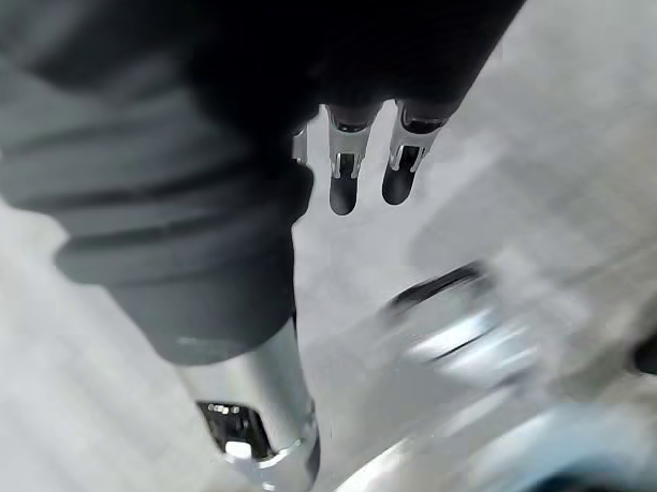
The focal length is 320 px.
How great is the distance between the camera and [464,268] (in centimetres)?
47.0

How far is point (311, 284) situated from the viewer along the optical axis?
52.7 centimetres

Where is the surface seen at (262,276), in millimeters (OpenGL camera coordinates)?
(-16, -7, -76)

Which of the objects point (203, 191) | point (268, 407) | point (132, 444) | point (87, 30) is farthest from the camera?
point (132, 444)

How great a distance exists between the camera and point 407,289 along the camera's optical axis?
1.603 feet

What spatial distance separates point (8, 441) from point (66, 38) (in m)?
1.30

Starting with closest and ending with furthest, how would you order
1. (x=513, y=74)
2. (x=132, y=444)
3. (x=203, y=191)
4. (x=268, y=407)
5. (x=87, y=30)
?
1. (x=87, y=30)
2. (x=203, y=191)
3. (x=268, y=407)
4. (x=513, y=74)
5. (x=132, y=444)

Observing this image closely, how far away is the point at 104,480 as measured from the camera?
2.444ft

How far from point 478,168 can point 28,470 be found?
131.8 cm

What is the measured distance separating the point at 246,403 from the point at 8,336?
108.2 centimetres

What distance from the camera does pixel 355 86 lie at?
0.06m

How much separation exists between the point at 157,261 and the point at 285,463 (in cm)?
7.8

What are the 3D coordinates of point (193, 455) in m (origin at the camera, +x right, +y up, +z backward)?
(-0.279, -0.433, -0.641)

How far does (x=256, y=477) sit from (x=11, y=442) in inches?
47.97

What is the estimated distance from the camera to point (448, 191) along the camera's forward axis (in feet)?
1.55

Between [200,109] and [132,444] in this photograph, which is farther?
[132,444]

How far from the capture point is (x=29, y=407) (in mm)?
796

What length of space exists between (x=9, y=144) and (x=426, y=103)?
0.09 meters

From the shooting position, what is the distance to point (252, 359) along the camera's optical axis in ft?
0.27

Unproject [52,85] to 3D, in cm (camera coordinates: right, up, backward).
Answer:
(-3.9, 2.3, -4.6)

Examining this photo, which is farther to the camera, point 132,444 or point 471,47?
point 132,444

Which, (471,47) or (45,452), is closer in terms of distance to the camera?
(471,47)

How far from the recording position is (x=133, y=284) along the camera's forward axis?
0.07 meters
